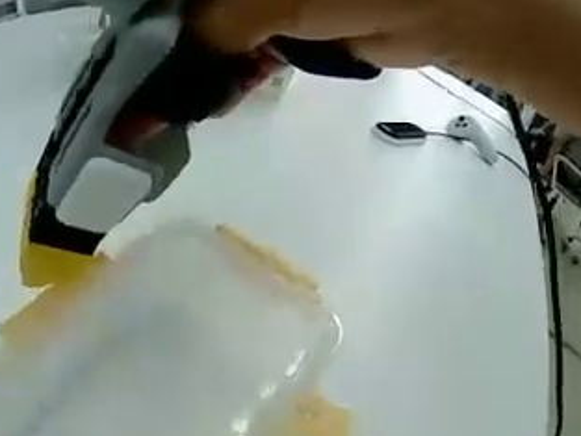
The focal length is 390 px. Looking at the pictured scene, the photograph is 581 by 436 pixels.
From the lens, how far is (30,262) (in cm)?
11.8

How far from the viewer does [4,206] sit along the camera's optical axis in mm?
258

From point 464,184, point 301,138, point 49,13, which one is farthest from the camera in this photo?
point 49,13

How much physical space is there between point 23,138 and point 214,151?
0.21m

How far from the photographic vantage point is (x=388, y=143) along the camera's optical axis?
1.898 feet

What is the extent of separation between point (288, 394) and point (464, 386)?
14.1 centimetres

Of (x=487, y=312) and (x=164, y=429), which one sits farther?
(x=487, y=312)

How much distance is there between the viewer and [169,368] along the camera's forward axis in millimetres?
206

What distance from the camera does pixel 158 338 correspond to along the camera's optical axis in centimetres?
22.0

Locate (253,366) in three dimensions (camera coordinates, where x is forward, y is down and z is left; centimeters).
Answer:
(22.4, 8.9, 2.3)

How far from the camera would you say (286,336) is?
250 millimetres

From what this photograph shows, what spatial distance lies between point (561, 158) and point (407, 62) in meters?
2.75

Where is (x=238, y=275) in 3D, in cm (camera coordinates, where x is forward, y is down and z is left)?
(27.9, 4.1, 3.8)

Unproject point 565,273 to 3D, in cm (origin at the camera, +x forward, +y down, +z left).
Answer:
(224.8, 32.1, -192.0)

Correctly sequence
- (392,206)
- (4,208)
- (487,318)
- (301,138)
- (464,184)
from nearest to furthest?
1. (4,208)
2. (487,318)
3. (392,206)
4. (301,138)
5. (464,184)

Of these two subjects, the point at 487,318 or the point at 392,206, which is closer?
the point at 487,318

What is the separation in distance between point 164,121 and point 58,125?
0.08 meters

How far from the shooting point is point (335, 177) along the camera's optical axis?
438mm

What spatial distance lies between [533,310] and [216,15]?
43.2 centimetres

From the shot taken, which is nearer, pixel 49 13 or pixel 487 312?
pixel 487 312

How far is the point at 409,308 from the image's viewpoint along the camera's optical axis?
0.31m

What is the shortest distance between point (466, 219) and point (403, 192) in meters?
0.09

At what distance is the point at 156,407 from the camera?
7.28 inches
